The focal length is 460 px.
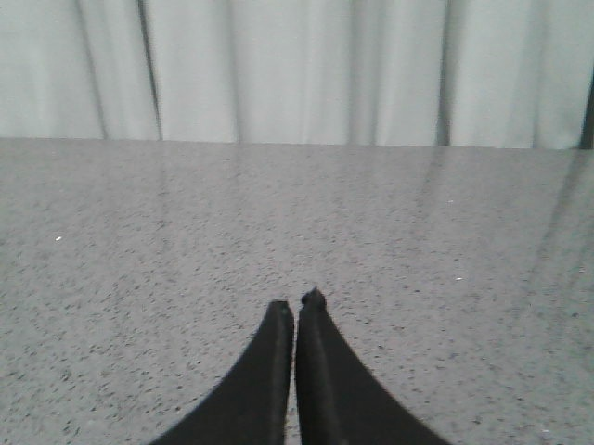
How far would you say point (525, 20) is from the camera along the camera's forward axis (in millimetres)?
607

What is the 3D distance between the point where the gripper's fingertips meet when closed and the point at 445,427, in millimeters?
162

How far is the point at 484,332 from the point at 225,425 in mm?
279

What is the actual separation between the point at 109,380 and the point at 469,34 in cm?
60.4

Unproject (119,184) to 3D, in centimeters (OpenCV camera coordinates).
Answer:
(-19.1, -2.0, 49.1)

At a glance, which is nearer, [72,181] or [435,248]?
[435,248]

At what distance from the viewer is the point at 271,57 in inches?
24.50

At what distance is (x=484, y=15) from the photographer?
2.020 feet

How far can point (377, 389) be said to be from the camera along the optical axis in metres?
0.077

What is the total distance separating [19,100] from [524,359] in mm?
619

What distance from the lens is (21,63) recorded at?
56.4cm

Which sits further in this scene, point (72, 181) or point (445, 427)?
point (72, 181)

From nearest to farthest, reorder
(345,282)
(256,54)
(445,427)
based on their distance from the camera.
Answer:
(445,427), (345,282), (256,54)

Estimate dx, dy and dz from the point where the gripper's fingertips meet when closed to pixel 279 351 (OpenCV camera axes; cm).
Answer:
(-0.3, -0.5, -2.9)

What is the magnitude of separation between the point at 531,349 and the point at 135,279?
27.3 cm

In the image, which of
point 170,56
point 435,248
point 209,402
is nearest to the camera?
point 209,402

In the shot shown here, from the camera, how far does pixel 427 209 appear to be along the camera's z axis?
478 mm

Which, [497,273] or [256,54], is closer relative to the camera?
[497,273]

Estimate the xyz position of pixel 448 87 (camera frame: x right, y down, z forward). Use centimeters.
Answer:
(22.1, -17.1, 67.4)

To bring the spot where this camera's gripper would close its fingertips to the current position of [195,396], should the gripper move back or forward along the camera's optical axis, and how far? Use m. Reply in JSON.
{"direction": "forward", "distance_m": 0.127}

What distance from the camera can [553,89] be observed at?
70.7cm

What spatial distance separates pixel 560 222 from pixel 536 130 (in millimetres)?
327

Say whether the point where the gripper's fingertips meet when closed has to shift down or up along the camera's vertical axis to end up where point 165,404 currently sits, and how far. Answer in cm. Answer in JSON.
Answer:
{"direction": "down", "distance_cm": 7.0}

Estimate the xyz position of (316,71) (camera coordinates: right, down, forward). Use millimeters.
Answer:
(24, -175, 606)

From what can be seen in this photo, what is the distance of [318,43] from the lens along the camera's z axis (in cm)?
58.9

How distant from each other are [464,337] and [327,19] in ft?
1.412

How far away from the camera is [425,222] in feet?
1.465
